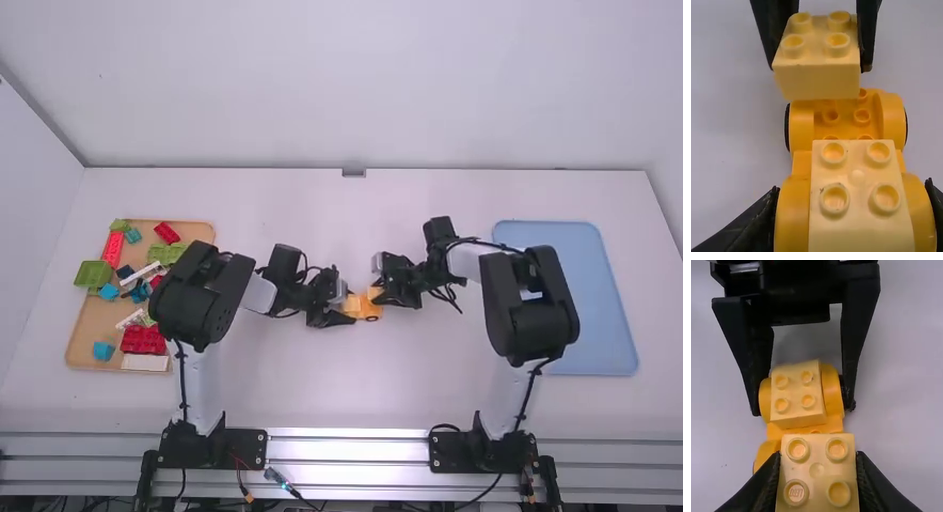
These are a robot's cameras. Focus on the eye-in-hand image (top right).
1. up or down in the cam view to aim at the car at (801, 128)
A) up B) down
A
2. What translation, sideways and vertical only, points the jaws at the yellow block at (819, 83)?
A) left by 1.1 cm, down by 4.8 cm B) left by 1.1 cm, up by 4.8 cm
B
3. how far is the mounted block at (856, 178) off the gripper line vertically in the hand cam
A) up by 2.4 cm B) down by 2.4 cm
A
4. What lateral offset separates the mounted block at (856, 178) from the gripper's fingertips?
right by 0.4 cm
